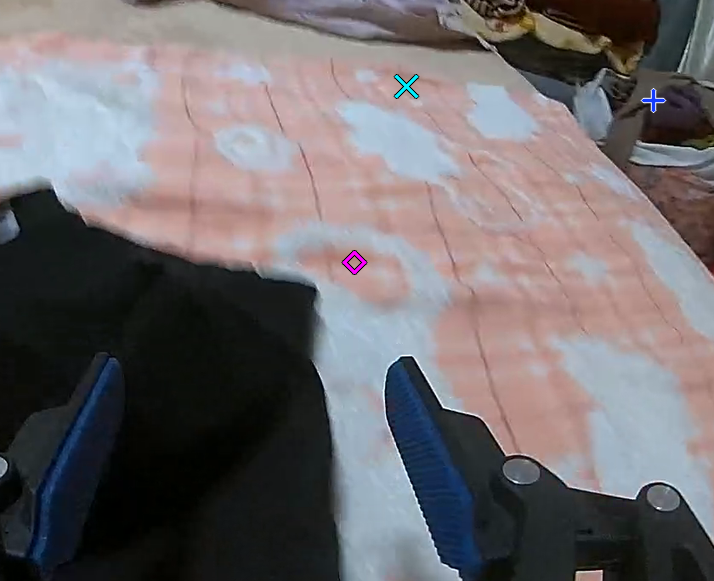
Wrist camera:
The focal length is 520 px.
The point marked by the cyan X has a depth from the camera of 0.545 m.
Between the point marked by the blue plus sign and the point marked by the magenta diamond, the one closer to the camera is the point marked by the magenta diamond.
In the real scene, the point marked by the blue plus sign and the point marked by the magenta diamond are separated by 1.301 m, point to point.
